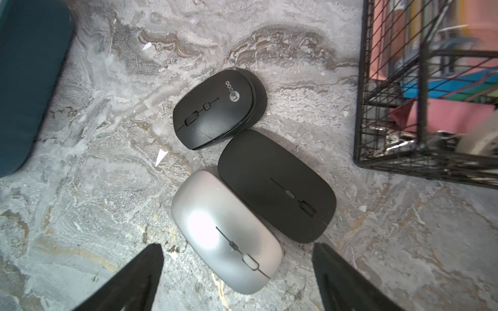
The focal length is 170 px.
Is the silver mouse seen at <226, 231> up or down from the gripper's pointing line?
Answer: down
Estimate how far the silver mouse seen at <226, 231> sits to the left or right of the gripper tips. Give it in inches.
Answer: left 0.5
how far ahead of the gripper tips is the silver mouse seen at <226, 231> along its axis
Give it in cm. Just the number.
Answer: 4.1
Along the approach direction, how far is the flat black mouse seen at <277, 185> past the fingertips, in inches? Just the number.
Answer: 2.4
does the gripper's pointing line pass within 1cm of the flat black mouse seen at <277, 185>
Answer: no
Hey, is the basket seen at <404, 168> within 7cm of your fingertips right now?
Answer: no
